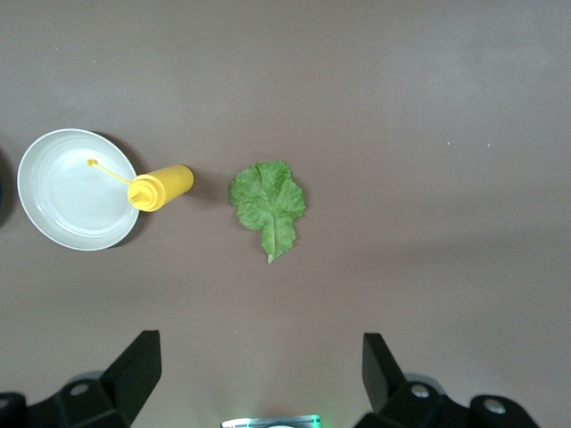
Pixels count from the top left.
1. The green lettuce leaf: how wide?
4.4 inches
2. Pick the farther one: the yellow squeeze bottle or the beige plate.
The beige plate, I'd say.
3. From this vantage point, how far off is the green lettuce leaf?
Approximately 22.1 inches.
